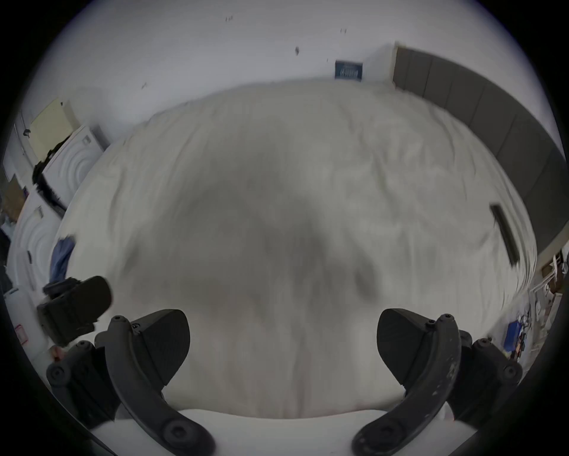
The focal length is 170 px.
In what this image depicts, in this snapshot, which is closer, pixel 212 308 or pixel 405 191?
pixel 212 308

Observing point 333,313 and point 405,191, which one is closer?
point 333,313

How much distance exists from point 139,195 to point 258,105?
0.418 meters

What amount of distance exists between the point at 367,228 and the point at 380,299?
0.282 ft

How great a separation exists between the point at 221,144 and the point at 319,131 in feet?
0.671

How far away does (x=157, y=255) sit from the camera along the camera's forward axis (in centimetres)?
19.3

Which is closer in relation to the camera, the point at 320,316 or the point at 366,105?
the point at 320,316

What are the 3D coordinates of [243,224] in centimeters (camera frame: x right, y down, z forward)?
(-5.2, -0.5, 20.9)

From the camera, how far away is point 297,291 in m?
0.165

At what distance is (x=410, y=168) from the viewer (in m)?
0.238

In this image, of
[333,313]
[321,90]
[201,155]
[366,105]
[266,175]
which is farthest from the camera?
[321,90]

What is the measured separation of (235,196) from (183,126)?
44.7 centimetres

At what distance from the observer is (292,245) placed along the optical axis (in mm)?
190

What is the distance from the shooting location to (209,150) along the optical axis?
304 mm

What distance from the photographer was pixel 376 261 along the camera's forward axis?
6.73 inches

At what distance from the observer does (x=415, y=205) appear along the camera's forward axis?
0.201 meters

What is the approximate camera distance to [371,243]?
181mm

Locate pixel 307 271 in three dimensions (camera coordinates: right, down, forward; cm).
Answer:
(2.5, 4.6, 17.4)

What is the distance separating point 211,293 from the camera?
0.167 m

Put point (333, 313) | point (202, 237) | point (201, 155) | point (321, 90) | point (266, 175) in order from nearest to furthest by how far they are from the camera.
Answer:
point (333, 313) < point (202, 237) < point (266, 175) < point (201, 155) < point (321, 90)

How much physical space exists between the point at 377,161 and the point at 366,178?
0.057 meters

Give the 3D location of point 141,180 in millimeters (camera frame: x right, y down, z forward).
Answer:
(-335, -111, 290)

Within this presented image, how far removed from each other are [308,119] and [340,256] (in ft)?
1.070
